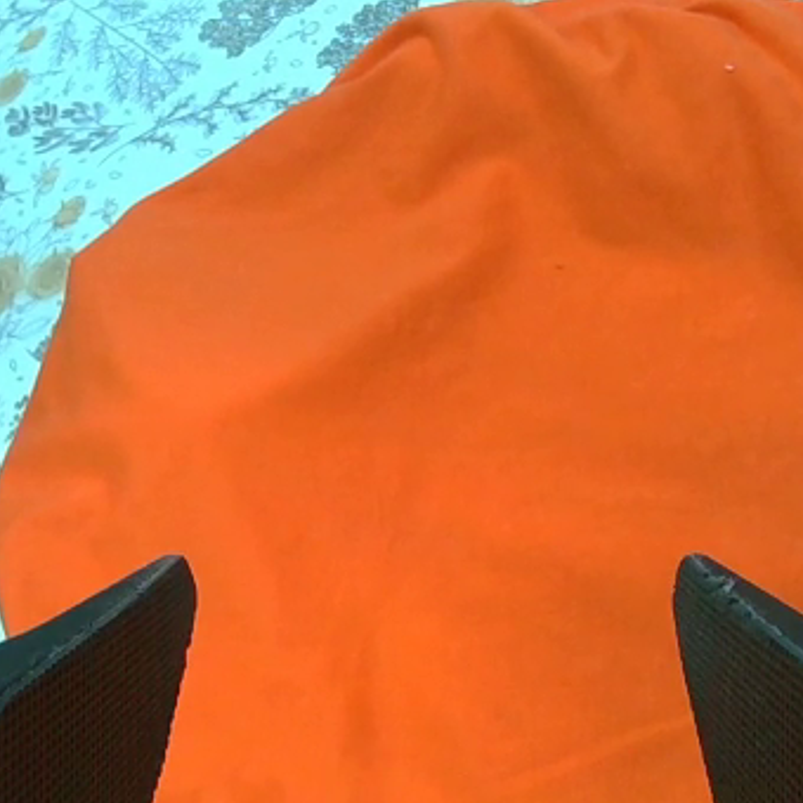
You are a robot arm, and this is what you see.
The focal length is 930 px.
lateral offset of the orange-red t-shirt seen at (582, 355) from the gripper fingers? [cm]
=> 4.8cm right
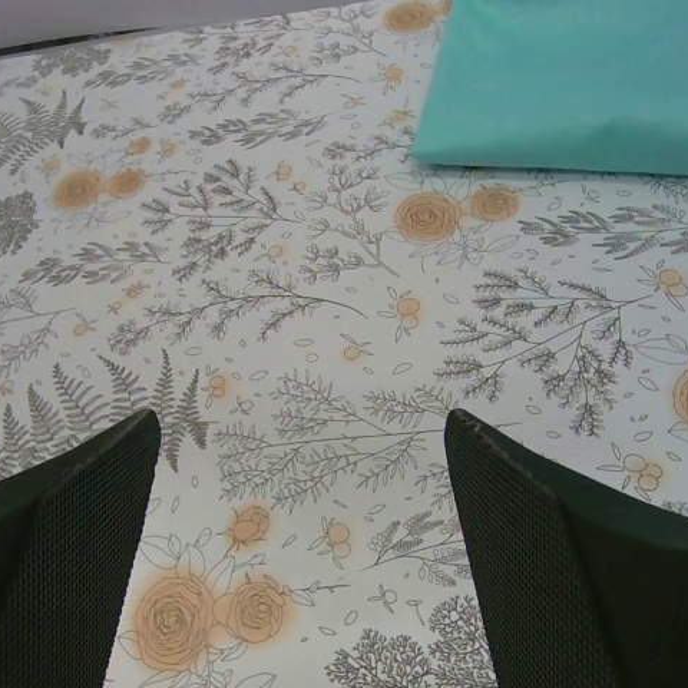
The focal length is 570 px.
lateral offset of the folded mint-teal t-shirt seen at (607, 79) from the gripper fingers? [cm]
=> 17.7cm right
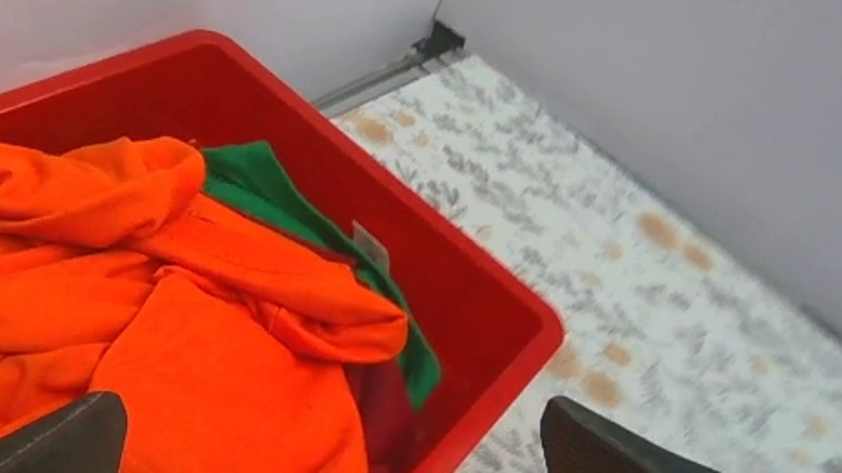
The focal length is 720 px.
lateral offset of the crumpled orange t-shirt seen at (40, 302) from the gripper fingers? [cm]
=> 10.2cm left
